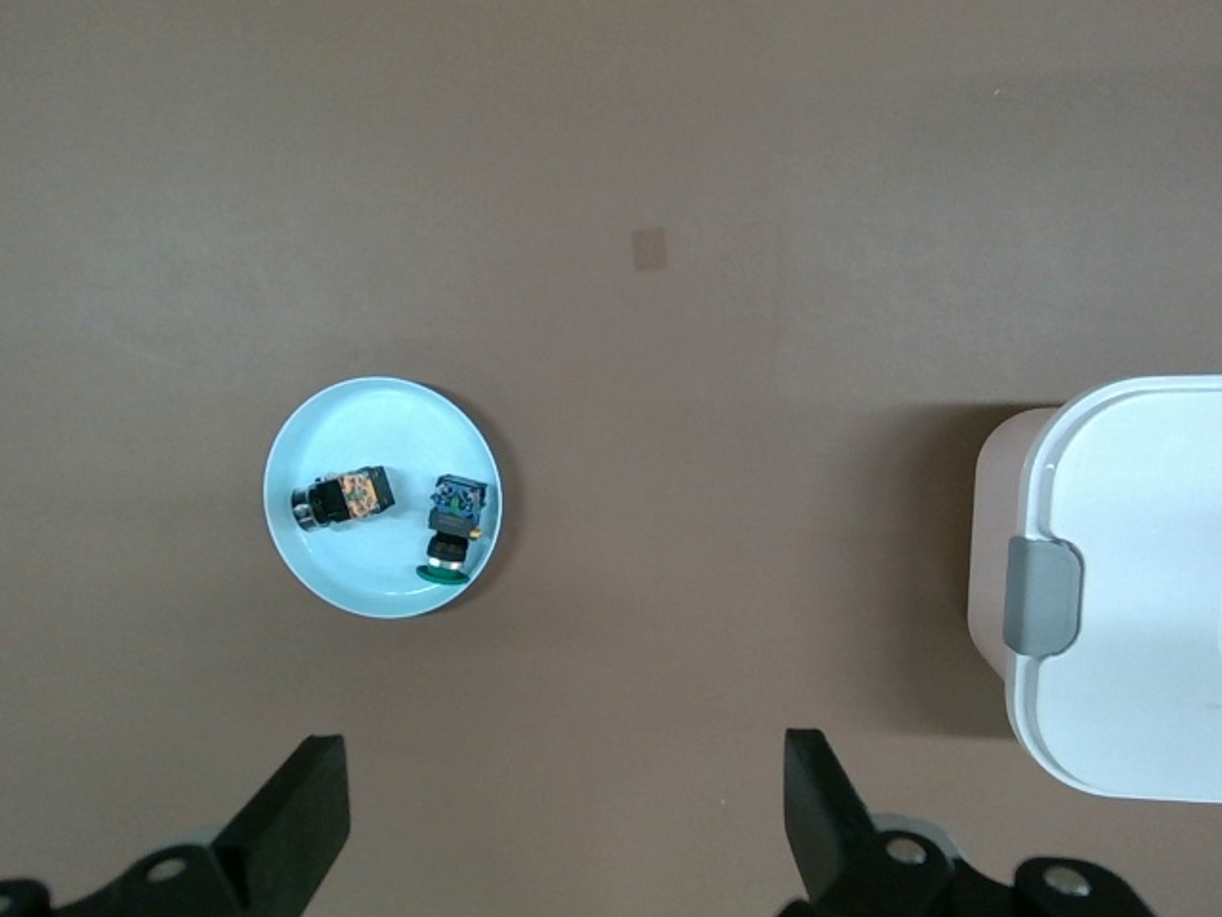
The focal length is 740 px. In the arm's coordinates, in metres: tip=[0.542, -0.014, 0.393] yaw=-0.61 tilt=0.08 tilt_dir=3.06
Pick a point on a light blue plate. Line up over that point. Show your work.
Light blue plate: at (396, 425)
Spot straight below the gripper: (642, 479)
Error right in the image ≈ -0.188 m
Error up in the image ≈ 0.043 m
Image right, in the arm's axes = (cos(yaw), sin(yaw)) = (cos(-0.61), sin(-0.61)) = (0.820, -0.573)
Image up, in the arm's axes = (-sin(yaw), cos(yaw)) = (0.573, 0.820)
Move = error right × image right + error up × image up = -0.188 × (0.820, -0.573) + 0.043 × (0.573, 0.820) = (-0.130, 0.143) m
Target = tip + move = (0.542, -0.014) + (-0.130, 0.143) = (0.412, 0.129) m
Distance to move = √((-0.130)² + 0.143²) = 0.193 m
Lined up before moving (within 0.02 m)? 0.193 ≥ 0.02, so no
